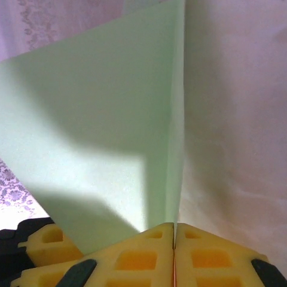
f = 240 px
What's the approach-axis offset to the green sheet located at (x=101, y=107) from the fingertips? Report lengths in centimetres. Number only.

1.7

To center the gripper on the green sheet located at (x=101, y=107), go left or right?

left

